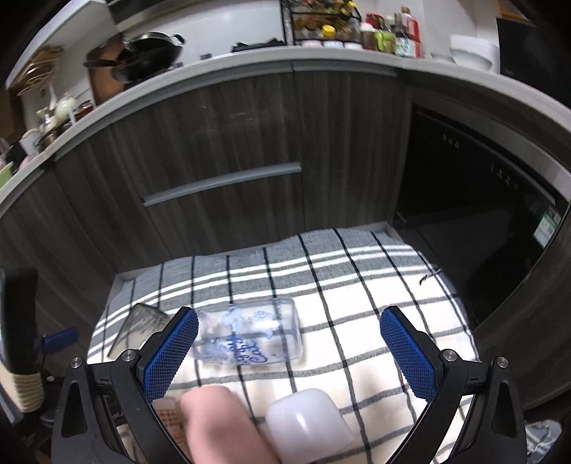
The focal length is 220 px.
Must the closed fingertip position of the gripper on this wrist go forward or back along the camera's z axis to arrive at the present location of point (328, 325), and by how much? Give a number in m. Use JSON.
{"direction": "forward", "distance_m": 0.125}

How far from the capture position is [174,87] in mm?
442

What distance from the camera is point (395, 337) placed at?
90 mm

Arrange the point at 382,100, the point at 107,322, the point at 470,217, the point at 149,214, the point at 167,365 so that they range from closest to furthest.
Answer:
the point at 167,365 → the point at 107,322 → the point at 470,217 → the point at 382,100 → the point at 149,214

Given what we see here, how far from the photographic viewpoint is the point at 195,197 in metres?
0.711

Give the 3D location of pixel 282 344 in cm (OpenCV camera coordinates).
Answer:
(-0.6, 9.0, 18.8)

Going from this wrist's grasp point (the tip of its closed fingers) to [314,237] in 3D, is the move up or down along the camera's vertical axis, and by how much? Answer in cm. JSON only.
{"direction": "up", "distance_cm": 5.0}

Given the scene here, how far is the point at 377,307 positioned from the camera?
263 millimetres

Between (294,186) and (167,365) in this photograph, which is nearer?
(167,365)

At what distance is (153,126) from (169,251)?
0.526m

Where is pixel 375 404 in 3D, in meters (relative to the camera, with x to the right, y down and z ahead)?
(0.093, 0.170, 0.177)

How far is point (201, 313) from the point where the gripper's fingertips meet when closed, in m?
0.134

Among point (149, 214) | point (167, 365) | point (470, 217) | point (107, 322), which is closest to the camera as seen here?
point (167, 365)

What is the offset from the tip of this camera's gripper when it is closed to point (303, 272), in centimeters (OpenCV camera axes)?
(1.9, 0.2, 18.8)

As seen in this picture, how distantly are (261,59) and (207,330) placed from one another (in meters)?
0.632

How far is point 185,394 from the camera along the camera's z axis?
0.515ft

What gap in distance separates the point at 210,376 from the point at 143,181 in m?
0.686

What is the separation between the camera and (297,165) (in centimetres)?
70.7

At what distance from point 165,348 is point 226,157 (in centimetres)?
66.8

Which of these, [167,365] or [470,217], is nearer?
[167,365]

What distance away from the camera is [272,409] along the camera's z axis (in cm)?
14.8

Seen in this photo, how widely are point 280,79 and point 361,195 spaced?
53.1 centimetres

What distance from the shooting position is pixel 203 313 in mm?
213

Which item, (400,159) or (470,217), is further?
(400,159)

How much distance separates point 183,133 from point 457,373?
0.737 metres

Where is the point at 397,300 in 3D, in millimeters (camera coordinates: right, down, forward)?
(145, 74, 265)

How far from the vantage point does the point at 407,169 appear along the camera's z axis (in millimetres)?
701
